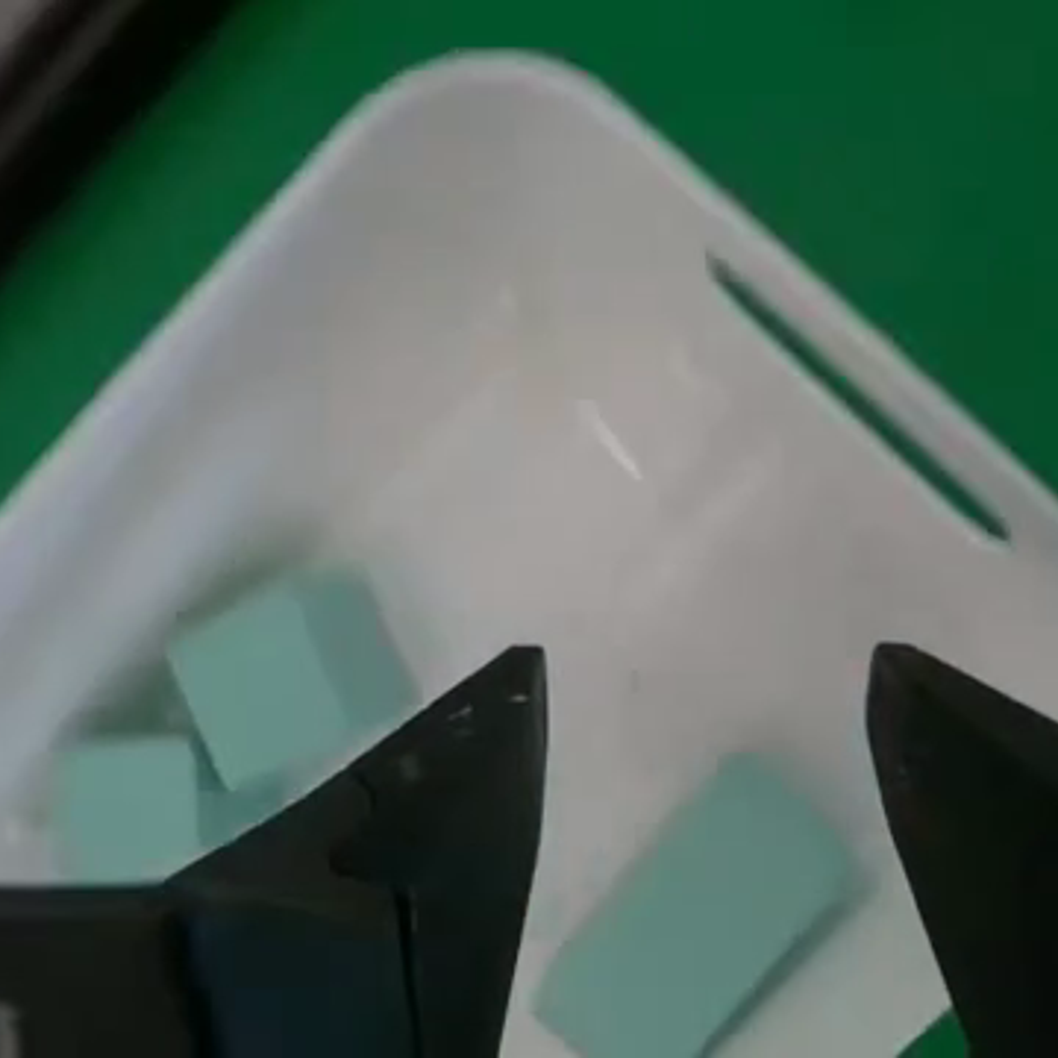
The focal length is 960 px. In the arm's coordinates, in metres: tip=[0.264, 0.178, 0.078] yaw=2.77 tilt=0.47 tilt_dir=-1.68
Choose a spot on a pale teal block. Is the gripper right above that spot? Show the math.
Pale teal block: pixel (739, 886)
Where the gripper would land: (725, 673)
Error right in the image ~ 0.002 m
Error up in the image ~ -0.039 m
Image right, in the arm's axes = (cos(yaw), sin(yaw)) = (cos(2.77), sin(2.77)) = (-0.932, 0.363)
Image up, in the arm's axes = (-sin(yaw), cos(yaw)) = (-0.363, -0.932)
Move = error right * image right + error up * image up = 0.002 * (-0.932, 0.363) + (-0.039) * (-0.363, -0.932) = (0.012, 0.037) m
New position = tip + move = (0.264, 0.178) + (0.012, 0.037) = (0.276, 0.215) m
Distance to move = sqrt(0.012**2 + 0.037**2) = 0.039 m
Lined up (within 0.02 m)? 0.039 >= 0.02, so no
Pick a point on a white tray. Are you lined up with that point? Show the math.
White tray: pixel (465, 398)
Where the gripper would land: (725, 673)
Error right in the image ~ -0.055 m
Error up in the image ~ 0.058 m
Image right, in the arm's axes = (cos(yaw), sin(yaw)) = (cos(2.77), sin(2.77)) = (-0.932, 0.363)
Image up, in the arm's axes = (-sin(yaw), cos(yaw)) = (-0.363, -0.932)
Move = error right * image right + error up * image up = -0.055 * (-0.932, 0.363) + 0.058 * (-0.363, -0.932) = (0.030, -0.074) m
New position = tip + move = (0.264, 0.178) + (0.030, -0.074) = (0.294, 0.104) m
Distance to move = sqrt(0.030**2 + (-0.074)**2) = 0.080 m
Lined up (within 0.02 m)? 0.080 >= 0.02, so no
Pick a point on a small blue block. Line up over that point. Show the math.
Small blue block: pixel (295, 680)
Where the gripper would land: (725, 673)
Error right in the image ~ -0.080 m
Error up in the image ~ 0.000 m
Image right, in the arm's axes = (cos(yaw), sin(yaw)) = (cos(2.77), sin(2.77)) = (-0.932, 0.363)
Image up, in the arm's axes = (-sin(yaw), cos(yaw)) = (-0.363, -0.932)
Move = error right * image right + error up * image up = -0.080 * (-0.932, 0.363) + 0.000 * (-0.363, -0.932) = (0.075, -0.029) m
New position = tip + move = (0.264, 0.178) + (0.075, -0.029) = (0.339, 0.149) m
Distance to move = sqrt(0.075**2 + (-0.029)**2) = 0.080 m
Already lined up (within 0.02 m)? 0.080 >= 0.02, so no
